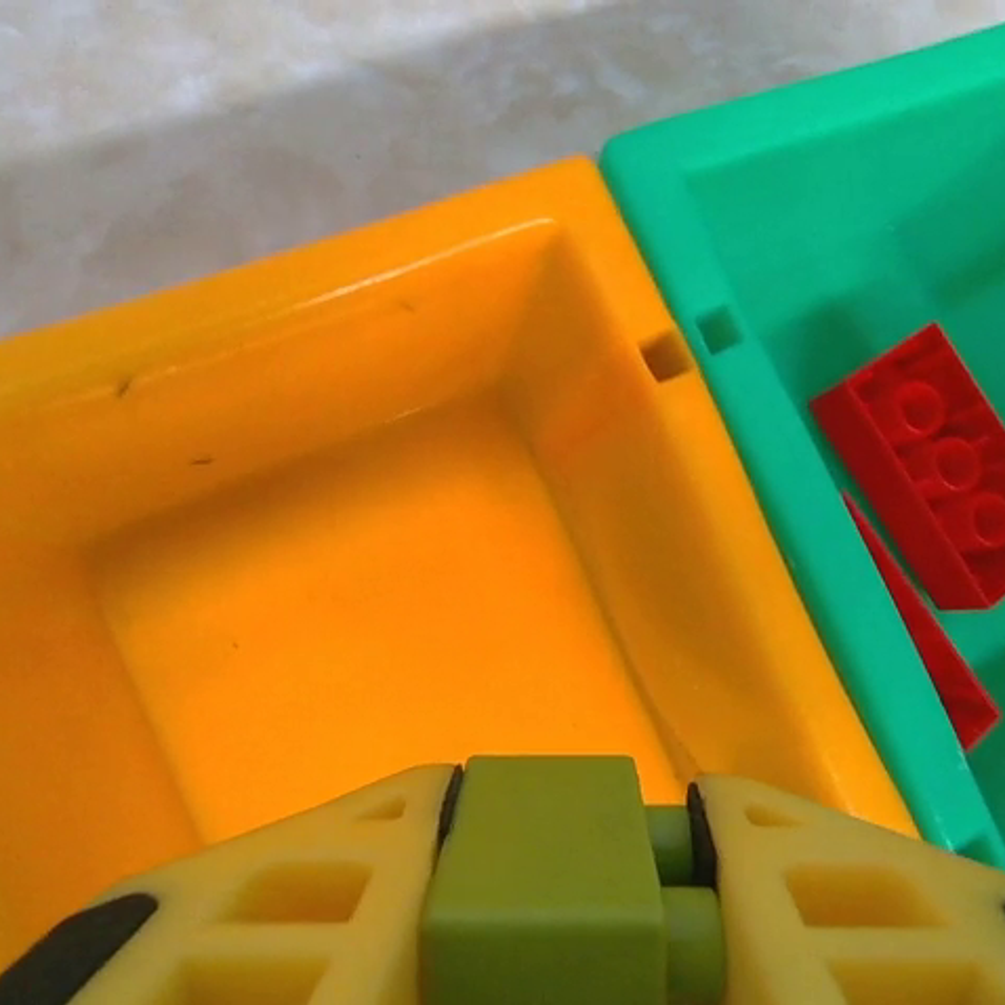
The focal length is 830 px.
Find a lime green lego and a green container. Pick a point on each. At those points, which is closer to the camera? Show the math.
Lime green lego: pixel (547, 871), depth ~ 6.9 cm
Green container: pixel (842, 85), depth ~ 14.1 cm
Comparison: 6.9 < 14.1
Closer to the camera: lime green lego
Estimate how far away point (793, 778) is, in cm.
13.0
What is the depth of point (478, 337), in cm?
15.9
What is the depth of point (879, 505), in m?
0.204
